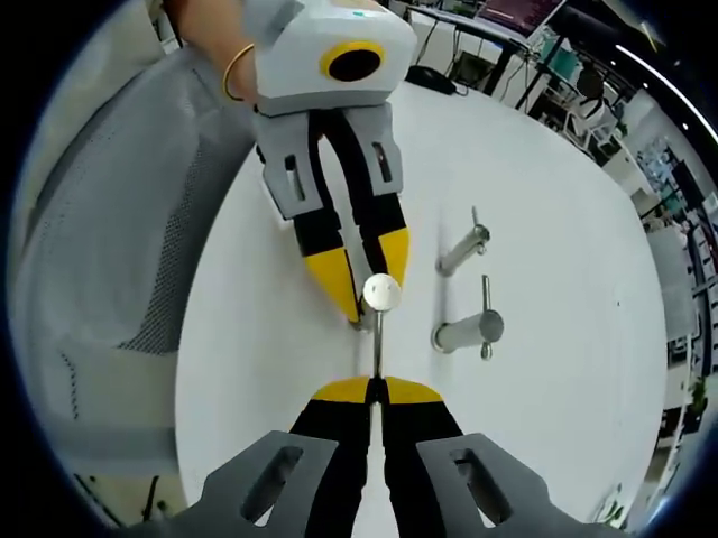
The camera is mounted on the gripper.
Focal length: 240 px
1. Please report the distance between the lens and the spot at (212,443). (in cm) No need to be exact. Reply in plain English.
From the lens, the spot at (212,443) is about 12 cm away.
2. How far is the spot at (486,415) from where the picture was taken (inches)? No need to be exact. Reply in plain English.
From the viewpoint of this photo, the spot at (486,415) is 6 in away.
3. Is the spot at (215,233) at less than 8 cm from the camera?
No
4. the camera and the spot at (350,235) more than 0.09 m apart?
Yes
